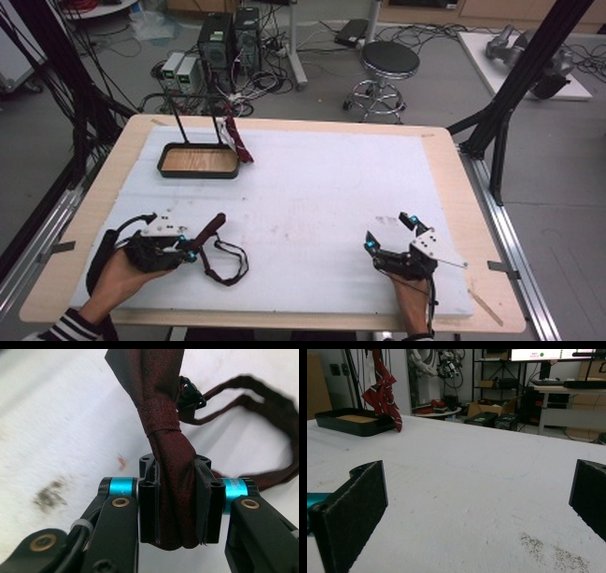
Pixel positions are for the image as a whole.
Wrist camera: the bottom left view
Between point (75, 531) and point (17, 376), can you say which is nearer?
point (75, 531)

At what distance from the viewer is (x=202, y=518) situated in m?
0.08

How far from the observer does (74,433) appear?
16.3 cm

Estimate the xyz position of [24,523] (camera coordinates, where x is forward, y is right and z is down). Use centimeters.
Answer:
(14.0, -8.6, 4.3)

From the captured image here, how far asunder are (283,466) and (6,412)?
0.23 m

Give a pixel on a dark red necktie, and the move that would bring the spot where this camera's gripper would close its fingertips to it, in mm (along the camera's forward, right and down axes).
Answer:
(164, 437), offset (-20, -5, -18)

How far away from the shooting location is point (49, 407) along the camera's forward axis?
17.4 cm

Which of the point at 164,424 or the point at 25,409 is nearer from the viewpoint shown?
the point at 164,424

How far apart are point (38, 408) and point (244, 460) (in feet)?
0.56

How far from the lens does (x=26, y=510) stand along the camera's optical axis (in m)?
0.14

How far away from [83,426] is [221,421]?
0.365 ft

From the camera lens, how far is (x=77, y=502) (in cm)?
14.3

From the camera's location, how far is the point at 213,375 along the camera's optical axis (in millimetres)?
178

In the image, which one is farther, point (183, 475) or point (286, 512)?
point (286, 512)

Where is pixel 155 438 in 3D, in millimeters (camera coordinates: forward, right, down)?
(95, 3, -11)

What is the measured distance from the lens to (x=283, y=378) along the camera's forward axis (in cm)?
17.3

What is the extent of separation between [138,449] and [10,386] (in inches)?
5.23

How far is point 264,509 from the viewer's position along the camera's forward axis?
6.6cm
